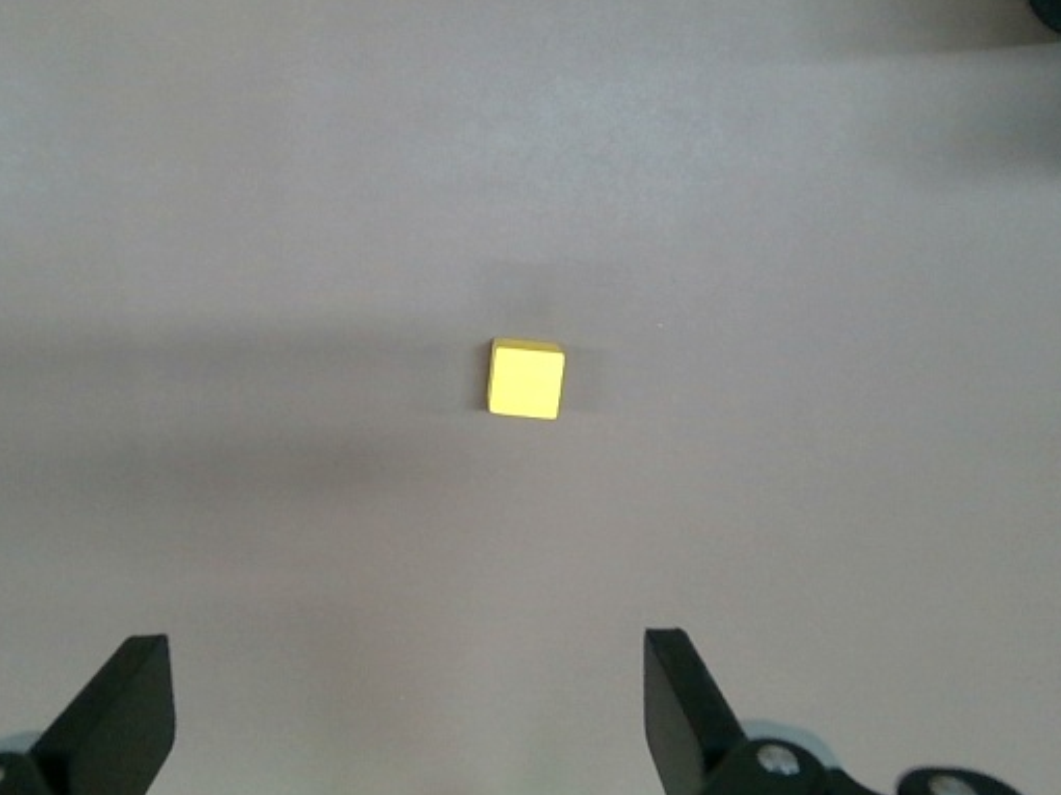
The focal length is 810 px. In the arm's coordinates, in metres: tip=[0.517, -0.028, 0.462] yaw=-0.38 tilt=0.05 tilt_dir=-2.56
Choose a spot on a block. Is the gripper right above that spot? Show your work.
Block: at (526, 380)
Going straight down, the gripper lands at: (459, 337)
Error right in the image: about 0.048 m
Error up in the image: about -0.026 m
Image right, in the arm's axes = (cos(yaw), sin(yaw)) = (cos(-0.38), sin(-0.38)) = (0.929, -0.371)
Image up, in the arm's axes = (-sin(yaw), cos(yaw)) = (0.371, 0.929)
Move = error right * image right + error up * image up = 0.048 * (0.929, -0.371) + (-0.026) * (0.371, 0.929) = (0.035, -0.042) m
Target = tip + move = (0.517, -0.028) + (0.035, -0.042) = (0.552, -0.070) m
Length of the move = sqrt(0.035^2 + (-0.042)^2) = 0.055 m
Lined up (within 0.02 m)? 0.055 >= 0.02, so no
